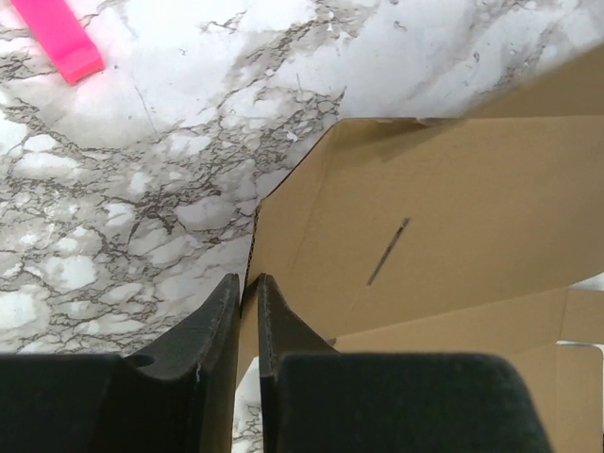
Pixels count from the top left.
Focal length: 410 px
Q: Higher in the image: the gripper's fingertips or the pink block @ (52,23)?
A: The pink block @ (52,23).
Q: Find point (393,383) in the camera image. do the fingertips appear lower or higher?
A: Higher.
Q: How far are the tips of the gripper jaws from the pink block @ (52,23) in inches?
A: Roughly 7.9in.
